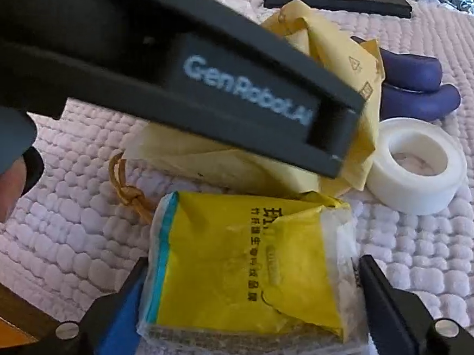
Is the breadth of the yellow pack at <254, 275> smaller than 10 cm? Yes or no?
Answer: yes
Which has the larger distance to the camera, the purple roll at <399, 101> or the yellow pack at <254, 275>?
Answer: purple roll
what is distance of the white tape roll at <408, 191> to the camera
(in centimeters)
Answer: 14.4
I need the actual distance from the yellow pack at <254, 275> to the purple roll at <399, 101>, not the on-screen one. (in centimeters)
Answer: 13.7
